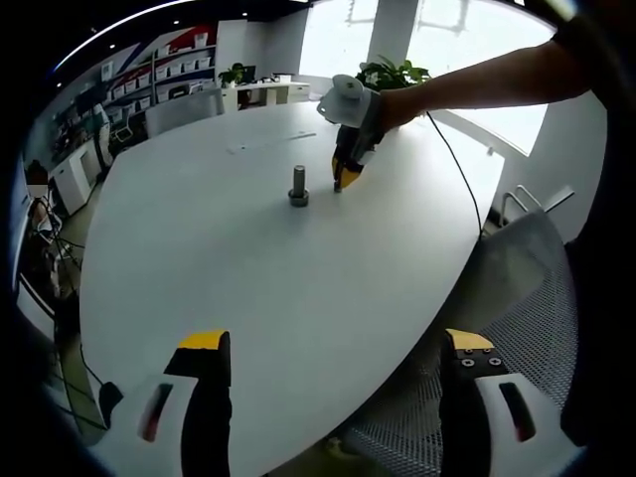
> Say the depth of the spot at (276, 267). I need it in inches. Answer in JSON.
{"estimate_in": 10.0}
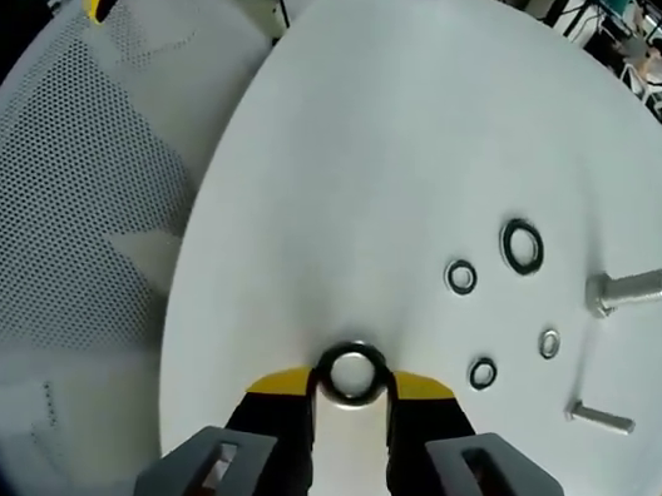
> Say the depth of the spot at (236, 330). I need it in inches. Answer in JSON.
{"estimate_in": 4.9}
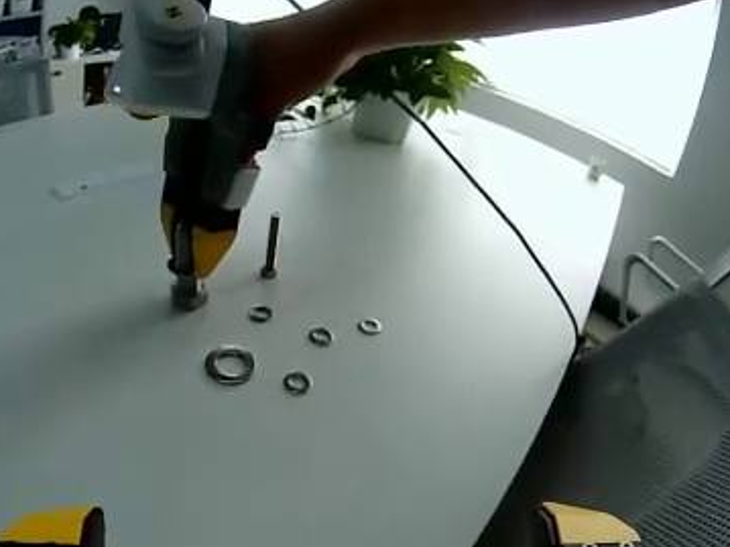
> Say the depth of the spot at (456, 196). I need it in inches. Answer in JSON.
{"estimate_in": 28.9}
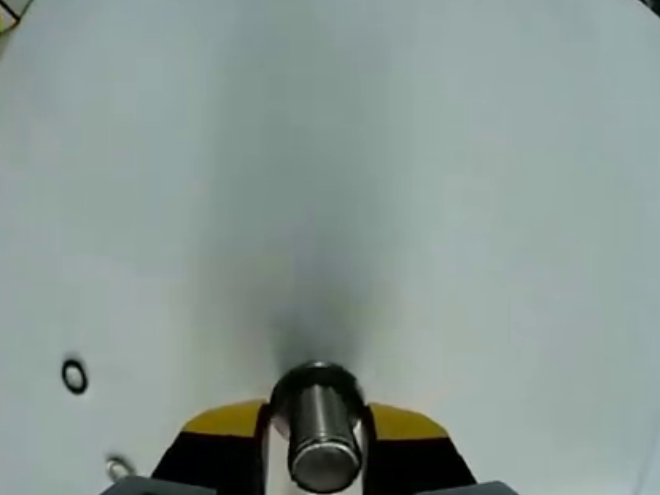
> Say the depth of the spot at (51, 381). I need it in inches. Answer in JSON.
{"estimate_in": 4.9}
